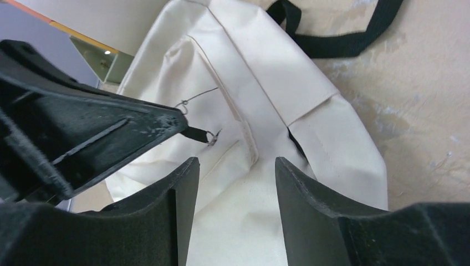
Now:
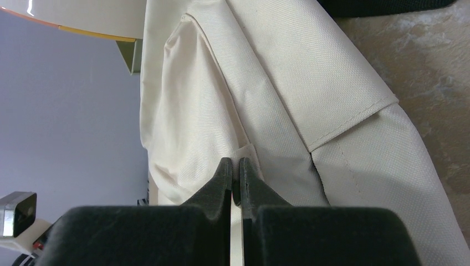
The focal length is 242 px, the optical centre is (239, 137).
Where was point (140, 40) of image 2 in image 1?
[123, 53]
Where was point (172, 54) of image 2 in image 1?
[172, 61]
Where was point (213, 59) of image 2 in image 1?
[212, 67]
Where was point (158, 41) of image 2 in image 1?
[156, 52]
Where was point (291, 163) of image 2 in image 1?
[278, 133]
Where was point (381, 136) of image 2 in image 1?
[334, 112]
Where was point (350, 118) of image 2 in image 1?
[316, 103]
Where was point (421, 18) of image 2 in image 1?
[344, 62]
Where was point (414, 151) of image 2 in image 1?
[353, 117]
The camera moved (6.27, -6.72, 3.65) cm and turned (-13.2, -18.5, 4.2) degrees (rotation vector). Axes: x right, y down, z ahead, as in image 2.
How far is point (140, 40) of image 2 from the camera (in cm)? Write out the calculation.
In image 1: (123, 53)
Lens distortion: small
Corrected for the turn = (123, 53) rotated by (13.2, 18.5, -4.2) degrees = (194, 3)
Shift in x = 194 - 140 = 54 px
Pixels from centre = 194 - 239 = -45 px
Depth = (focal length · move right - pixels from centre · move ahead) / shift = (242 · 6.27 - (-45) · 3.65) / 54 = (1517.34 - (-164.25)) / 54 = 1681.59 / 54 = 31.1 cm
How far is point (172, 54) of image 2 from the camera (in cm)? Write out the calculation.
In image 1: (172, 61)
Lens distortion: small
Corrected for the turn = (172, 61) rotated by (13.2, 18.5, -4.2) degrees = (242, 1)
Shift in x = 242 - 172 = 70 px
Pixels from centre = 242 - 239 = 3 px
Depth = (focal length · move right - pixels from centre · move ahead) / shift = (242 · 6.27 - 3 · 3.65) / 70 = (1517.34 - 10.95) / 70 = 1506.39 / 70 = 21.5 cm
